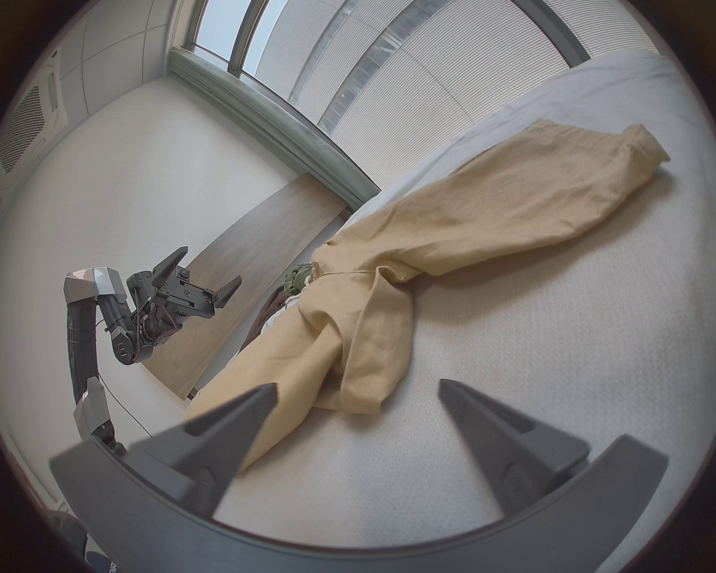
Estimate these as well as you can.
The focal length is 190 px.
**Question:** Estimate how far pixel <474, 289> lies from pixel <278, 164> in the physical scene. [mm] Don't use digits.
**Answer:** One thousand five hundred ninety-six millimetres

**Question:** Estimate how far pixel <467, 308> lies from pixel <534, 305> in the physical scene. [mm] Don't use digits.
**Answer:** Thirty-six millimetres

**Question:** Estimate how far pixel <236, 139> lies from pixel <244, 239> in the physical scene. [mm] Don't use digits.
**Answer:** Eight hundred ninety-eight millimetres

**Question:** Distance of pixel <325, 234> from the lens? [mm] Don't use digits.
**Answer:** One thousand two hundred seventy-seven millimetres

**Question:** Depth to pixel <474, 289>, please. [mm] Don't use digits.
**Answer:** One hundred one millimetres

